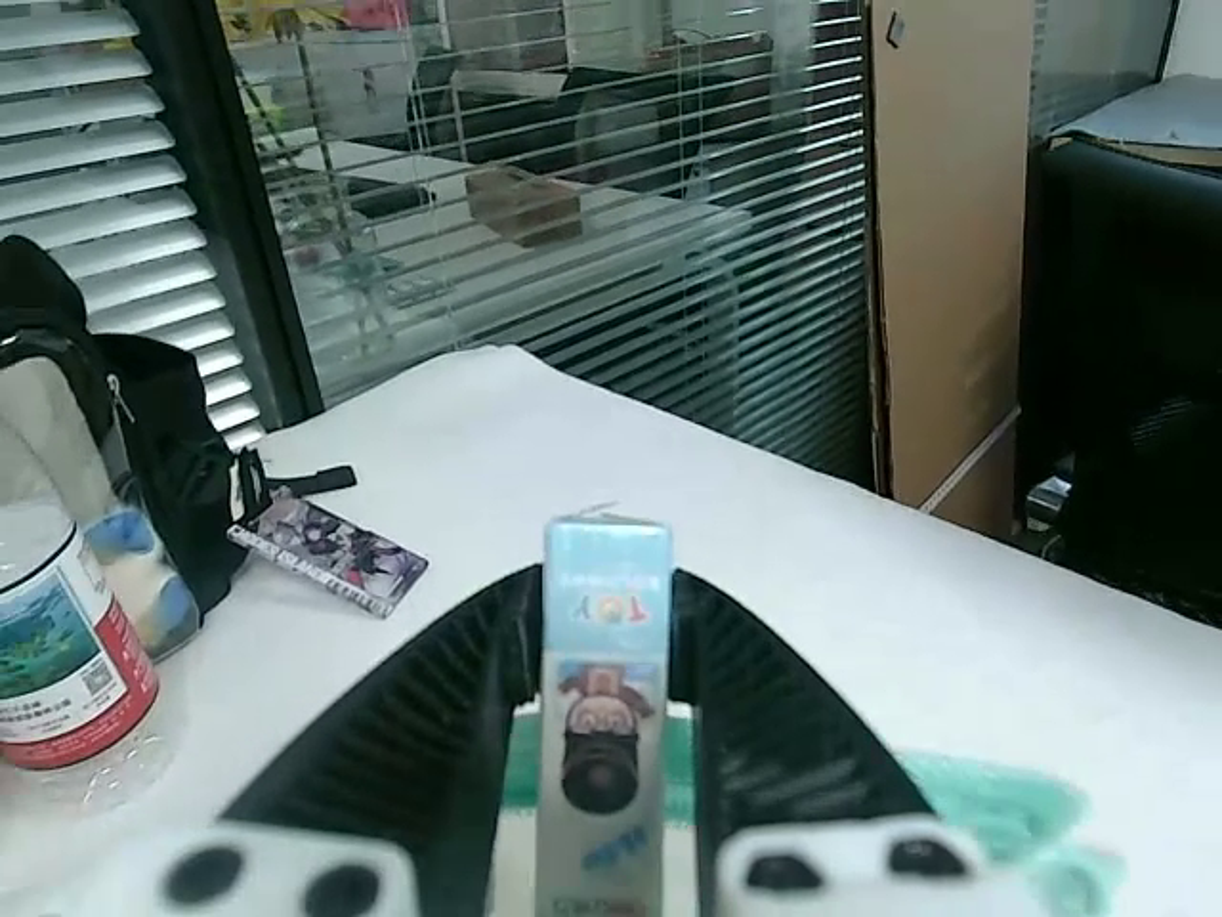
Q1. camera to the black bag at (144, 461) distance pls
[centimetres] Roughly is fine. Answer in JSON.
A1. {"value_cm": 41}

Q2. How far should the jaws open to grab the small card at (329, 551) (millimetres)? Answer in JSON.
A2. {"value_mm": 37}

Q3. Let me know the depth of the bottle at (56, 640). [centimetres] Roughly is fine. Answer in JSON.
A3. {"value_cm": 32}

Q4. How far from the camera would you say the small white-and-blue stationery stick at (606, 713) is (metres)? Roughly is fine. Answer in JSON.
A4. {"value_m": 0.13}

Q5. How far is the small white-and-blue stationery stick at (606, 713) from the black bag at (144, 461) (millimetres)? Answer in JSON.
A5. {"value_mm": 364}

